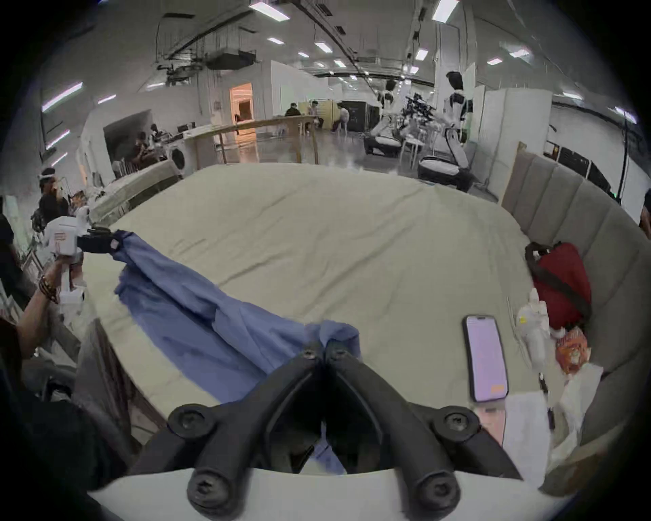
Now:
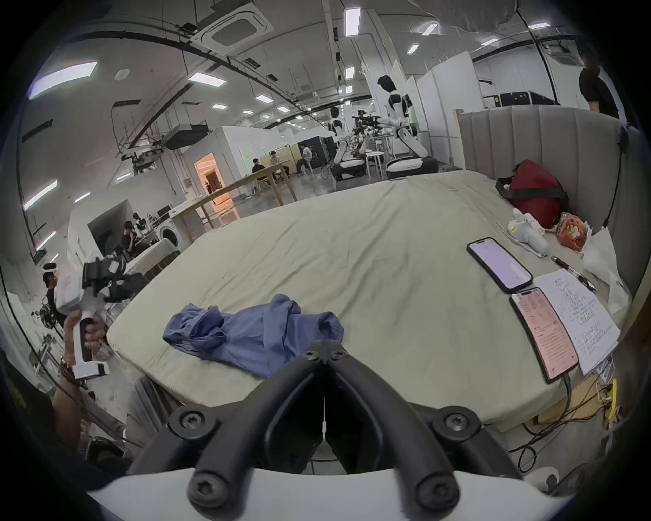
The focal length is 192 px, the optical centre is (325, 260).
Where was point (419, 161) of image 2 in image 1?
[456, 169]
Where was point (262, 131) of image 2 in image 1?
[311, 77]
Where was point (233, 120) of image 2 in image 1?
[285, 58]
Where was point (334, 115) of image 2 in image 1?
[388, 88]
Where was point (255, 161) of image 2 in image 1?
[293, 105]
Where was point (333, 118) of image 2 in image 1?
[386, 90]
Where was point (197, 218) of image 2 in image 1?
[211, 146]
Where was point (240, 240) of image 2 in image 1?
[233, 191]
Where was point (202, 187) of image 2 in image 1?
[230, 114]
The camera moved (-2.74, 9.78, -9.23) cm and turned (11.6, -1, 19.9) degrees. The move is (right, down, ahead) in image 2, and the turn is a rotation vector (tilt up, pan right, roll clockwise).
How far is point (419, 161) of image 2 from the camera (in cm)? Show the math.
Same point in image 1: (456, 169)
Lens distortion: too large to triangulate
Depth by eye ≈ 204.1 cm
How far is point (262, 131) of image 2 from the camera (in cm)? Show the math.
Same point in image 1: (311, 77)
Lens distortion: too large to triangulate
Depth by eye ≈ 714.3 cm
